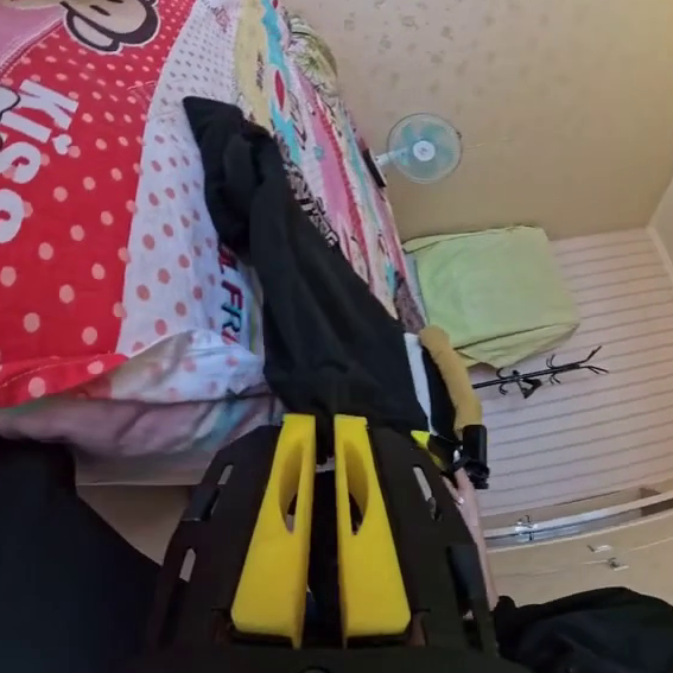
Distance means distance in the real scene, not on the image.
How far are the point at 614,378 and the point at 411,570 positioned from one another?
3.12 meters

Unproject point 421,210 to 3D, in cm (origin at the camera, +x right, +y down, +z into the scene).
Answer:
(61.8, -94.6, 240.6)

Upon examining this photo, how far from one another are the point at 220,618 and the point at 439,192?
2.55m

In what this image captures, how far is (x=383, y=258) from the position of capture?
44.27 inches

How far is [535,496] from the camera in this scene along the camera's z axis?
225.6 cm

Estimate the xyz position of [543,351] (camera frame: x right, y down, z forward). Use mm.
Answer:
(1649, 44, 2421)

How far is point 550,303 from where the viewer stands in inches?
90.17

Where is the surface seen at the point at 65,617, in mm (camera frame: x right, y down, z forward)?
(-117, 108, 76)

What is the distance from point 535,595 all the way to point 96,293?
56.52 inches

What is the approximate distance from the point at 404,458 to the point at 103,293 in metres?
0.15

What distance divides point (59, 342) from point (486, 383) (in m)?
2.67

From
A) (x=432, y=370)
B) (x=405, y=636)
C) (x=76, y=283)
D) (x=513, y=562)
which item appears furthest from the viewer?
(x=513, y=562)

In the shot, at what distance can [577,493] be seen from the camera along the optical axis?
2124 mm

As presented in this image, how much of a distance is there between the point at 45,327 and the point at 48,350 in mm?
10

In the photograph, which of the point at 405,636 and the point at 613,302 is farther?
the point at 613,302

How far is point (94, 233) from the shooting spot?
0.14 metres

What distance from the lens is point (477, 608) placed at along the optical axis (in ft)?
0.17

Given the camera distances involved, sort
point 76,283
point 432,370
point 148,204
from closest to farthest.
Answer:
point 76,283 → point 148,204 → point 432,370

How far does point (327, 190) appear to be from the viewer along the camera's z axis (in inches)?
27.72

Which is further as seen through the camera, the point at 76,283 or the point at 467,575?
the point at 76,283

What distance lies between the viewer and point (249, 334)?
0.832 ft

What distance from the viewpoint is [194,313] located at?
19.9 centimetres

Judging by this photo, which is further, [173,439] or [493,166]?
[493,166]
